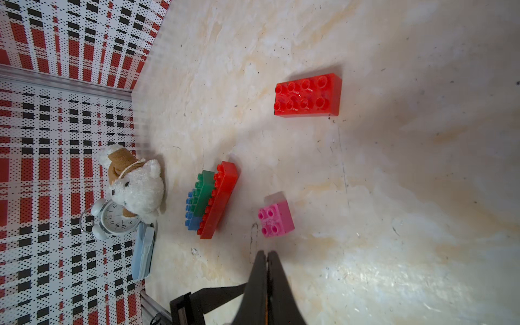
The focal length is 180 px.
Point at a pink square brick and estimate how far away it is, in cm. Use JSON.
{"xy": [275, 217], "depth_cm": 20.5}
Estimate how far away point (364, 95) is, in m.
0.160
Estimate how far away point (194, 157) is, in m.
0.376
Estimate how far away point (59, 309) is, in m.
0.549
